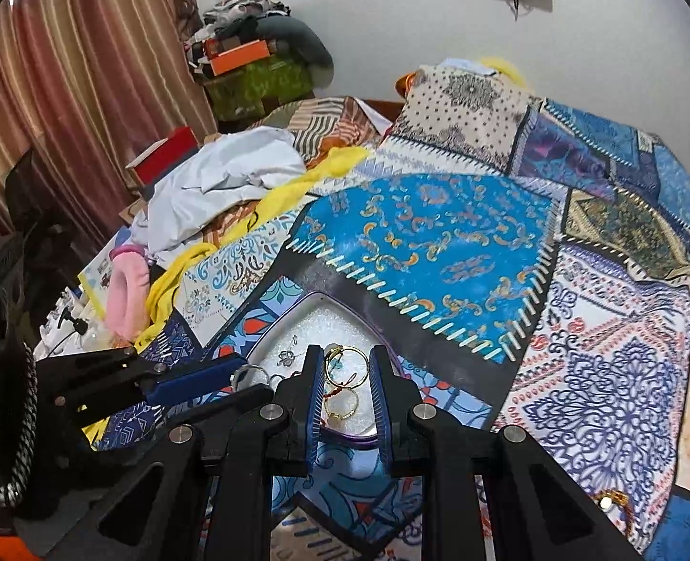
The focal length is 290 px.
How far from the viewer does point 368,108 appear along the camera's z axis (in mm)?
800

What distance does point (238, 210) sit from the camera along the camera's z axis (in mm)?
578

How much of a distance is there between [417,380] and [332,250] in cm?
12.0

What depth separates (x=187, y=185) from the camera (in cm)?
62.9

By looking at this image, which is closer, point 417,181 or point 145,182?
point 417,181

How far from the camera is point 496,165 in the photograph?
0.391m

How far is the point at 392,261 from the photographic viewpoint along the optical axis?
231 mm

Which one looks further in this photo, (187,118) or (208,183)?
(187,118)

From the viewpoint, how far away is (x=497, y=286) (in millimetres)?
206

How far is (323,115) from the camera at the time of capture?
0.858 metres

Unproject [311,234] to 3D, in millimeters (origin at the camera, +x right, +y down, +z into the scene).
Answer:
(-30, -41, 261)

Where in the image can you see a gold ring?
[347, 360]

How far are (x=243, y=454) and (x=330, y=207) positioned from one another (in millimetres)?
235

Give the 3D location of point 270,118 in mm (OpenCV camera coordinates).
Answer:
(-274, -599, 952)

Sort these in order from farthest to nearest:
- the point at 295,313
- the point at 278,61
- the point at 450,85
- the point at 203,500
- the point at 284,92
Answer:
the point at 284,92, the point at 278,61, the point at 450,85, the point at 295,313, the point at 203,500

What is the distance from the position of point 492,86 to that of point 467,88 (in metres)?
0.052

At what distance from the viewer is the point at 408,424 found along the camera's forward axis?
7.6 cm

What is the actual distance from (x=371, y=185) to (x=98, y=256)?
0.869 metres

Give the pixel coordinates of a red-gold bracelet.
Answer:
(612, 499)
